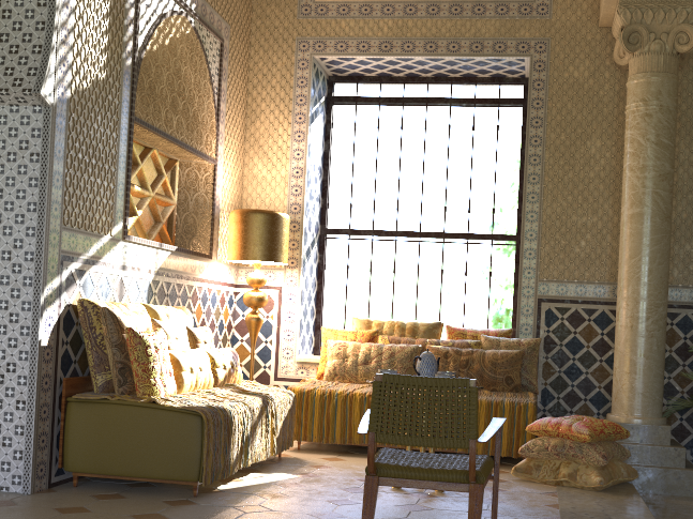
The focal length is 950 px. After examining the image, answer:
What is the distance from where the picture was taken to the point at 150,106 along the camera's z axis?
965 centimetres

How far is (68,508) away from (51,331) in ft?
5.02

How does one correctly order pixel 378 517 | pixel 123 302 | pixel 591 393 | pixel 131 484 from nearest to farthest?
pixel 378 517
pixel 131 484
pixel 123 302
pixel 591 393

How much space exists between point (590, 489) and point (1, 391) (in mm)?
5423

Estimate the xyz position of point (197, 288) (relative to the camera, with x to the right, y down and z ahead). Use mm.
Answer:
(-1733, 343, 11134)

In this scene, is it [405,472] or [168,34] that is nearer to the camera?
[405,472]

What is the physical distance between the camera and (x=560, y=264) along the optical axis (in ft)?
38.5

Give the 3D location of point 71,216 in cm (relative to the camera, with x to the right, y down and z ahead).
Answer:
(-232, -36, 814)

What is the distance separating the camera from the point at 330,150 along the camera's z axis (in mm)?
13467

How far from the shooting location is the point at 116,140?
894cm

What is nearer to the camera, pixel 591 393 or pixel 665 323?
pixel 665 323

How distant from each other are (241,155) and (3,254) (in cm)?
521

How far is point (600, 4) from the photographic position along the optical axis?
1176cm

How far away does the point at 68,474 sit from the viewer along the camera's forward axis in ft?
26.8

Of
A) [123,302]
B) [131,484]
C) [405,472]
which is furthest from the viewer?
[123,302]

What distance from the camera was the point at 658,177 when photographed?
35.1ft

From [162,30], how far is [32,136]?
2.62m

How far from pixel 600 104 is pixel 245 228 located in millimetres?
4639

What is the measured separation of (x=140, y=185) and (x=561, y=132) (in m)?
5.20

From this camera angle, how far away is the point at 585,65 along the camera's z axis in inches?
468

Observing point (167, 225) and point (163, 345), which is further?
point (167, 225)

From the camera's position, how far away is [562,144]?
38.9 ft

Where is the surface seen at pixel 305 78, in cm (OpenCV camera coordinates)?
(-53, -235, 1258)
